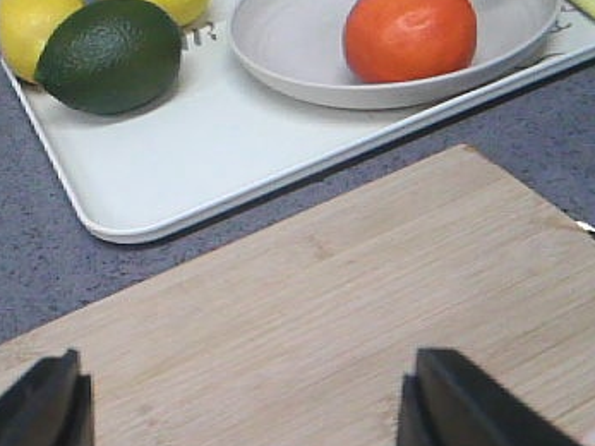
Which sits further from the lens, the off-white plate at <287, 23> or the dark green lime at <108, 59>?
The off-white plate is deeper.
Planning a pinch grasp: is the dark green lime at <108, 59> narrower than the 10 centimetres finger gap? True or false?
True
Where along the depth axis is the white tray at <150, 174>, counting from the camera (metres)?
About 0.453 metres from the camera.
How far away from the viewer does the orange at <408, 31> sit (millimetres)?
The orange at <408, 31> sits about 426 millimetres away.
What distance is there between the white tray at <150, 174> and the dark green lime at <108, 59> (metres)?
Estimated: 0.070 metres.
